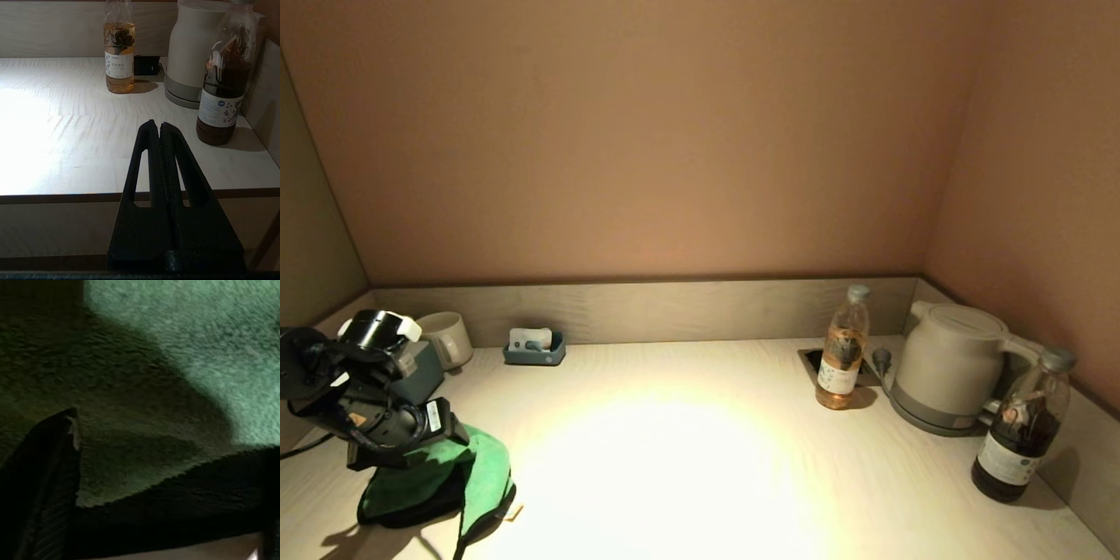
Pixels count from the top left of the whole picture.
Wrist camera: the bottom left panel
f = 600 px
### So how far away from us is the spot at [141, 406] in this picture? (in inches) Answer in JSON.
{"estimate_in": 5.9}

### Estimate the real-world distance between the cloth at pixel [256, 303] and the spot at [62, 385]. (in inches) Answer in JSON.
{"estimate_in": 2.1}

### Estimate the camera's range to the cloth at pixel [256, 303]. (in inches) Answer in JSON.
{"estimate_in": 5.9}

